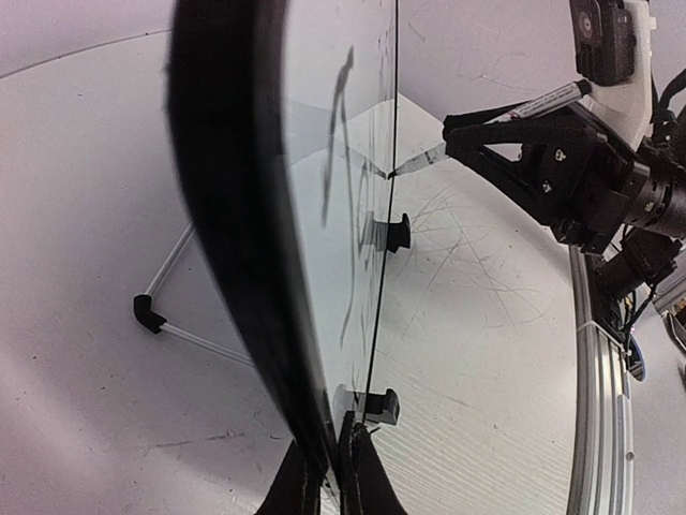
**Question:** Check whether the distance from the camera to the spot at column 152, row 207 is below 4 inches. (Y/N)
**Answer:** N

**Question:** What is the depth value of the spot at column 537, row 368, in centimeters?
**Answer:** Somewhere near 31.4 centimeters.

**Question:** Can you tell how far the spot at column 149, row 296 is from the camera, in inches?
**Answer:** Looks like 8.1 inches.

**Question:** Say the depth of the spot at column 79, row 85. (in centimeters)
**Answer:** Roughly 29.7 centimeters from the viewpoint.

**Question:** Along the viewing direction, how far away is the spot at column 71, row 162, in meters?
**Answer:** Close to 0.239 meters.

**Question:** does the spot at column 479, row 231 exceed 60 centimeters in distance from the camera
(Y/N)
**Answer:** N

